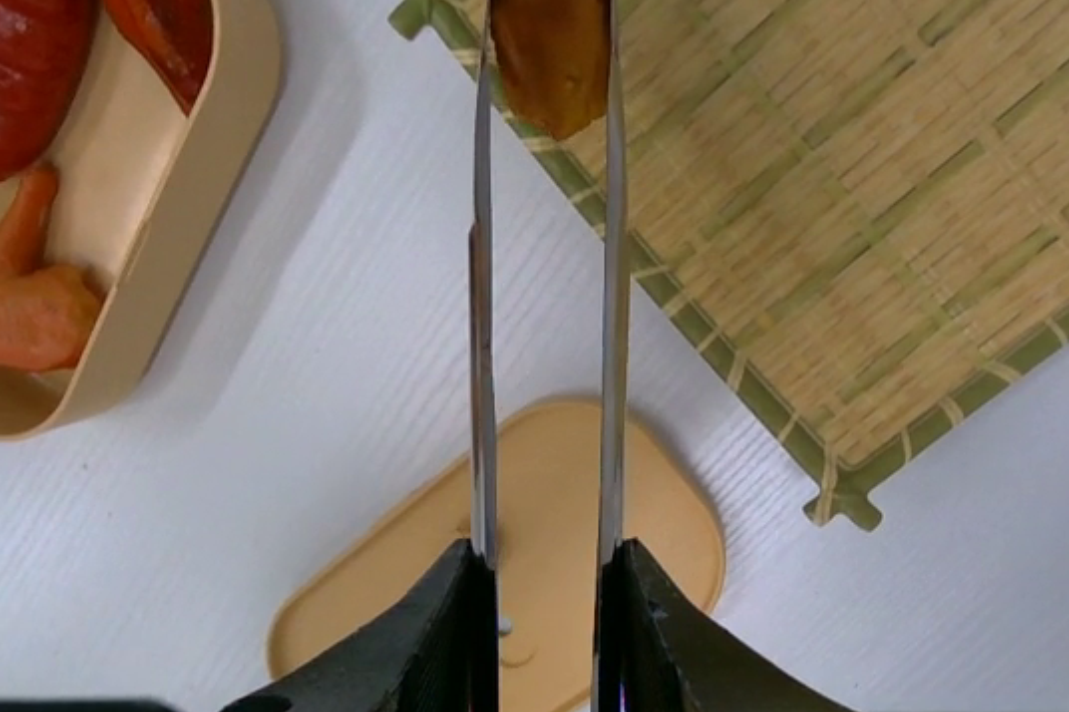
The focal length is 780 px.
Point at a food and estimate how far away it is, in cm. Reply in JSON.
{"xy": [551, 8], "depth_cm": 15.0}
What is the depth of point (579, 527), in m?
0.28
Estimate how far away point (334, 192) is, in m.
0.27
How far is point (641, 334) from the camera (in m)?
0.27
